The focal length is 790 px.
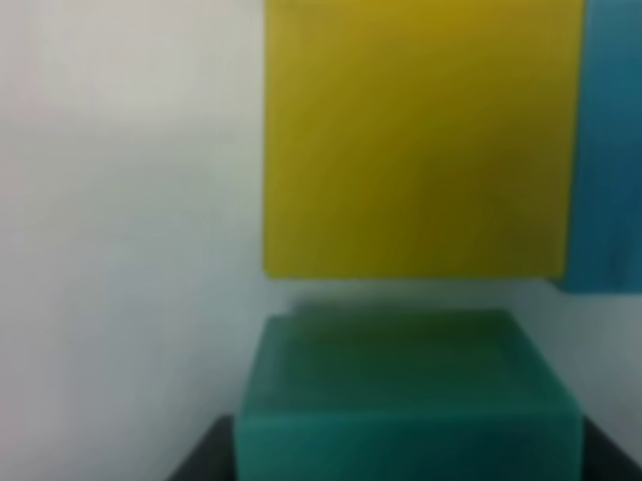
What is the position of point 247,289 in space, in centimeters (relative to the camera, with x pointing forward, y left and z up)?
(15.1, 1.4, -0.9)

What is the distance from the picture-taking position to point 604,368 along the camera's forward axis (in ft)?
0.500

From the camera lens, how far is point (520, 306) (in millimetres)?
153

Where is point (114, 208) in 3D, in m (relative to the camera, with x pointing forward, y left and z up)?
(0.149, 0.038, 0.006)

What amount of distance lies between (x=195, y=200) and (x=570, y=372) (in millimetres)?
79

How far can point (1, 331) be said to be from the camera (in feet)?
0.493

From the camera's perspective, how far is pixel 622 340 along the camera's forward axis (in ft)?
0.500

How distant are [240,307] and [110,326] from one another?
24mm

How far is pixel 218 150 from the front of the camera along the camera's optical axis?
147 mm

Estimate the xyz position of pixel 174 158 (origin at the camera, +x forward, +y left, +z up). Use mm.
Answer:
(147, 27, 15)

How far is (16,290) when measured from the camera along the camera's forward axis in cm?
14.9

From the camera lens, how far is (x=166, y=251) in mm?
150

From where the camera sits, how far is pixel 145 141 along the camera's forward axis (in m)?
0.148

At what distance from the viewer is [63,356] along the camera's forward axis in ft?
0.498

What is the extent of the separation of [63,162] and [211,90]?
3.0 cm

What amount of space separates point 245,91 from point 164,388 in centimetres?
5.8

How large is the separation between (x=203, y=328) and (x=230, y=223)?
2.1cm

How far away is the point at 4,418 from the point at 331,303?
0.212ft
